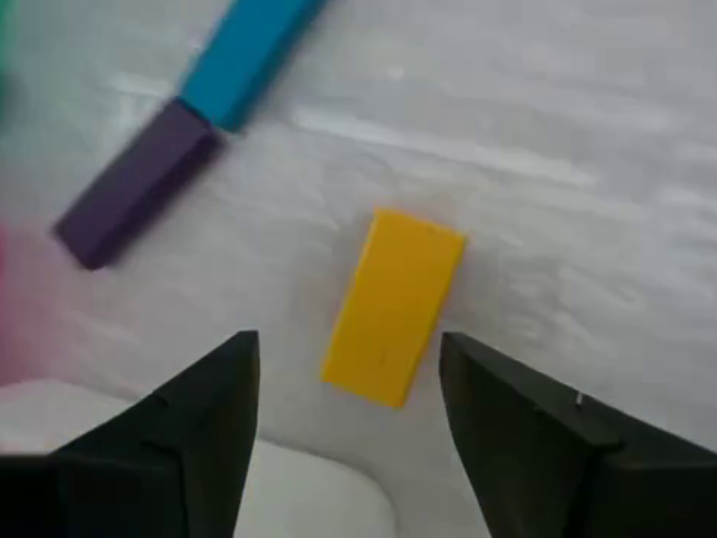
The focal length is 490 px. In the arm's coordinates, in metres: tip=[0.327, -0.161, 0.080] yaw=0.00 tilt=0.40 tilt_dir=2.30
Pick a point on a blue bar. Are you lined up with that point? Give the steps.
Blue bar: pixel (250, 62)
Going straight down, the gripper lands at: (382, 315)
Gap right in the picture ≈ -0.051 m
Gap up in the picture ≈ 0.089 m
Picture right, in the arm's axes = (cos(yaw), sin(yaw)) = (cos(0.00), sin(0.00)) = (1.000, 0.000)
Picture up, in the arm's axes = (-sin(yaw), cos(yaw)) = (0.000, 1.000)
Move = gap right · picture right + gap up · picture up = -0.051 · (1.000, 0.000) + 0.089 · (0.000, 1.000) = (-0.051, 0.089) m
New position = tip + move = (0.327, -0.161) + (-0.051, 0.089) = (0.276, -0.072) m
Distance to move = √((-0.051)² + 0.089²) = 0.103 m
Lined up (within 0.02 m)? 0.103 ≥ 0.02, so no
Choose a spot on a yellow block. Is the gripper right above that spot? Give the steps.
Yellow block: pixel (393, 305)
Going straight down, the gripper lands at: (382, 315)
Gap right in the picture ≈ 0.004 m
Gap up in the picture ≈ 0.003 m
Picture right, in the arm's axes = (cos(yaw), sin(yaw)) = (cos(0.00), sin(0.00)) = (1.000, 0.000)
Picture up, in the arm's axes = (-sin(yaw), cos(yaw)) = (0.000, 1.000)
Move = gap right · picture right + gap up · picture up = 0.004 · (1.000, 0.000) + 0.003 · (0.000, 1.000) = (0.004, 0.003) m
New position = tip + move = (0.327, -0.161) + (0.004, 0.003) = (0.331, -0.158) m
Distance to move = √(0.004² + 0.003²) = 0.005 m
Lined up (within 0.02 m)? 0.005 < 0.02, so yes
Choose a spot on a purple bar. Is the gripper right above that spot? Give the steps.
Purple bar: pixel (136, 184)
Going straight down, the gripper lands at: (382, 315)
Gap right in the picture ≈ -0.099 m
Gap up in the picture ≈ 0.046 m
Picture right, in the arm's axes = (cos(yaw), sin(yaw)) = (cos(0.00), sin(0.00)) = (1.000, 0.000)
Picture up, in the arm's axes = (-sin(yaw), cos(yaw)) = (0.000, 1.000)
Move = gap right · picture right + gap up · picture up = -0.099 · (1.000, 0.000) + 0.046 · (0.000, 1.000) = (-0.099, 0.046) m
New position = tip + move = (0.327, -0.161) + (-0.099, 0.046) = (0.228, -0.115) m
Distance to move = √((-0.099)² + 0.046²) = 0.109 m
Lined up (within 0.02 m)? 0.109 ≥ 0.02, so no
